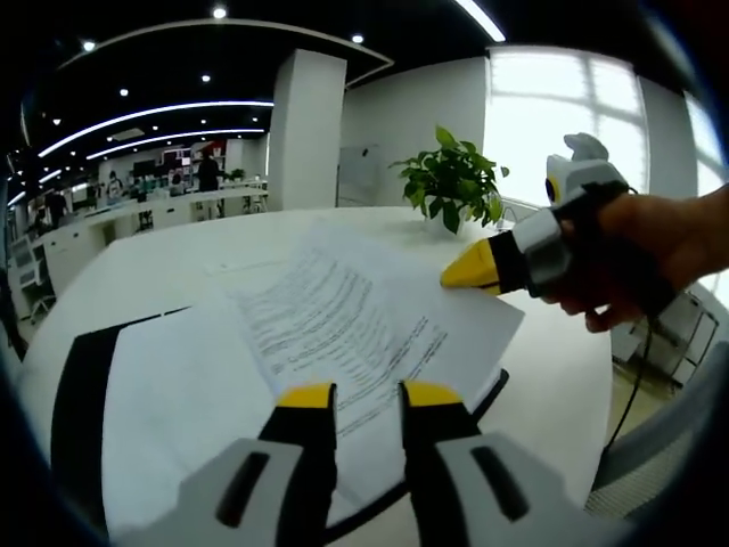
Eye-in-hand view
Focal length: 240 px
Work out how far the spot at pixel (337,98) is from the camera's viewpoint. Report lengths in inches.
94.7 in
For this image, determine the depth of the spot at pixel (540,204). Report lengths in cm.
173.6 cm
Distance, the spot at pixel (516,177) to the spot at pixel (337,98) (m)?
2.269 m
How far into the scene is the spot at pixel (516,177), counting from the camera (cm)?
185.2 cm
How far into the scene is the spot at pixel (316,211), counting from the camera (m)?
1.028 m
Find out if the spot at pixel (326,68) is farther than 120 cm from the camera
Yes
